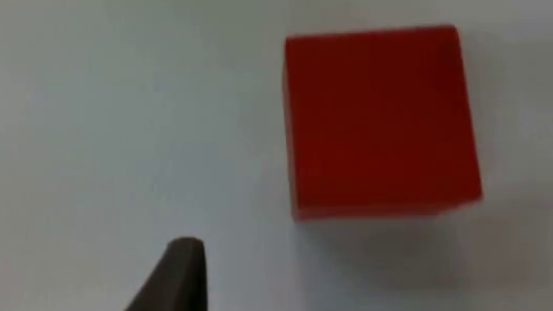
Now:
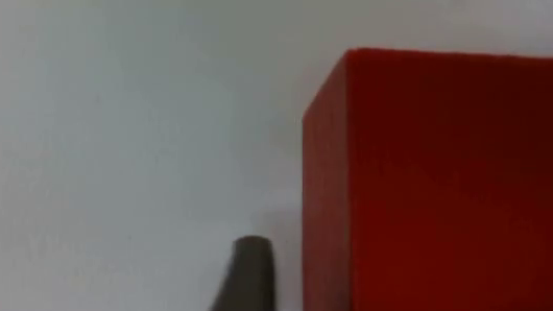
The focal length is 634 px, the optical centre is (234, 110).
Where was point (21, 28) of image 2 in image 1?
[95, 62]
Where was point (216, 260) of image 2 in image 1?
[238, 204]
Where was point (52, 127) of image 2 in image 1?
[122, 126]
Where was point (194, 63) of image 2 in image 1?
[212, 73]
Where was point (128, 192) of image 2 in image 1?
[176, 164]
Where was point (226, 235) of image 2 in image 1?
[244, 187]
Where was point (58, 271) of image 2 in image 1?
[135, 219]
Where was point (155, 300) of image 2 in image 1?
[200, 233]
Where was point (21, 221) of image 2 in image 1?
[108, 189]
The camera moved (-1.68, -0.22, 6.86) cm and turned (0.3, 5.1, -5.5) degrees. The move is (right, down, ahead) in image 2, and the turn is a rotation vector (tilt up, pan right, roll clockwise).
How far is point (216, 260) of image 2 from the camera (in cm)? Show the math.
Same point in image 1: (238, 204)
Lens distortion: small
Without the rotation = (238, 204) rotated by (-0.3, -5.1, 5.5) degrees = (172, 205)
Shift in y = 205 - 260 = -55 px
Pixels from centre = 205 - 110 = 95 px
Depth = (focal length * move down - pixels from centre * move ahead) / shift = (634 * (-0.22) - 95 * 6.86) / (-55) = (-139.48 - 651.7) / (-55) = -791.18 / (-55) = 14.4 cm
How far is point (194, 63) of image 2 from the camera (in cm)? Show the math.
Same point in image 1: (212, 73)
Lens distortion: small
Without the rotation = (212, 73) rotated by (-0.3, -5.1, 5.5) degrees = (159, 71)
Shift in x = 159 - 194 = -35 px
Pixels from centre = 159 - 234 = -75 px
Depth = (focal length * move right - pixels from centre * move ahead) / shift = (634 * (-1.68) - (-75) * 6.86) / (-35) = (-1065.12 - (-514.5)) / (-35) = -550.62 / (-35) = 15.7 cm
